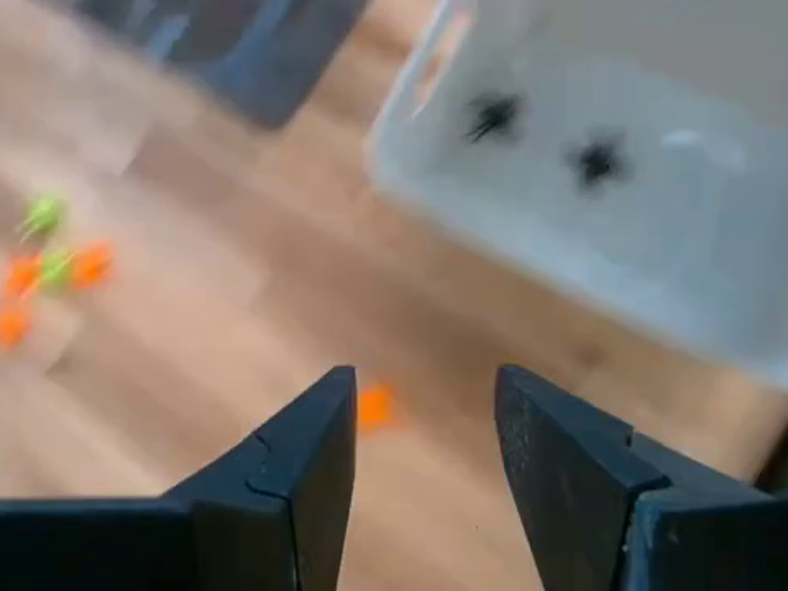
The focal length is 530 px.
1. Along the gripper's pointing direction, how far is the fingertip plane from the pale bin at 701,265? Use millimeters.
It's 154 millimeters.
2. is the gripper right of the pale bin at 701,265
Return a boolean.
false
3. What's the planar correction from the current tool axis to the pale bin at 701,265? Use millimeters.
It's 147 millimeters right and 22 millimeters down.
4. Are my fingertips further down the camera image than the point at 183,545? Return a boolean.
False.
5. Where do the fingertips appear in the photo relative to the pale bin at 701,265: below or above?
The fingertips appear below the pale bin at 701,265 in the photo.
